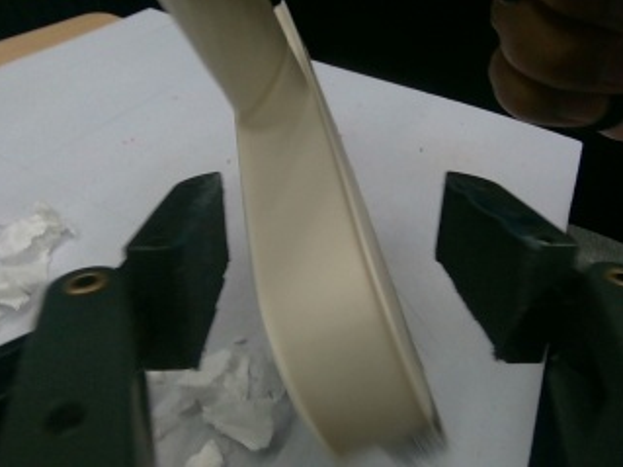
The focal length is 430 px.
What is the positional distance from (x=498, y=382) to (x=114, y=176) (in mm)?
269

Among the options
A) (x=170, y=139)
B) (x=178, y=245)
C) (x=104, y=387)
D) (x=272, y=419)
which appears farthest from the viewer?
(x=170, y=139)

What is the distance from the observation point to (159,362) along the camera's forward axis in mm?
83

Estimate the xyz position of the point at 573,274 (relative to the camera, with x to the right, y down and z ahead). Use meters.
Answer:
(0.049, 0.008, 0.079)

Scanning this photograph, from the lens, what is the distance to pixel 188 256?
79 millimetres

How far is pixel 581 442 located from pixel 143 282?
0.078 metres

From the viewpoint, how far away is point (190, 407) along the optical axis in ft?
0.613

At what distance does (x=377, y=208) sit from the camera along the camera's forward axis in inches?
11.50

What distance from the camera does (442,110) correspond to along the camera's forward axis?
1.304 ft

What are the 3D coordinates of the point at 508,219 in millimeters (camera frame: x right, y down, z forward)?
(41, -3, 88)

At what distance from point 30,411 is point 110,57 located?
0.451 m

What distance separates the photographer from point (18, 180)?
283 millimetres

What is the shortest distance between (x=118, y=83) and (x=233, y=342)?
0.296m

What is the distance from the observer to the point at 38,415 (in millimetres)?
51

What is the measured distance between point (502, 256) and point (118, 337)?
0.073 meters

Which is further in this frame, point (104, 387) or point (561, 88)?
point (561, 88)

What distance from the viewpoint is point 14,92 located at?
0.361m

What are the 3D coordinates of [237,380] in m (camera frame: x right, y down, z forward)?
(-0.035, 0.068, 0.197)

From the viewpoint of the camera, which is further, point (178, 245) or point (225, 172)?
point (225, 172)

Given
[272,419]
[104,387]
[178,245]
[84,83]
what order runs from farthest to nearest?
[84,83]
[272,419]
[178,245]
[104,387]

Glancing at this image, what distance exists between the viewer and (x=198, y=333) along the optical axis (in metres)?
0.086

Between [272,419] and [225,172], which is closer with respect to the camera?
[272,419]

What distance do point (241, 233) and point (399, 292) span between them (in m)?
0.103
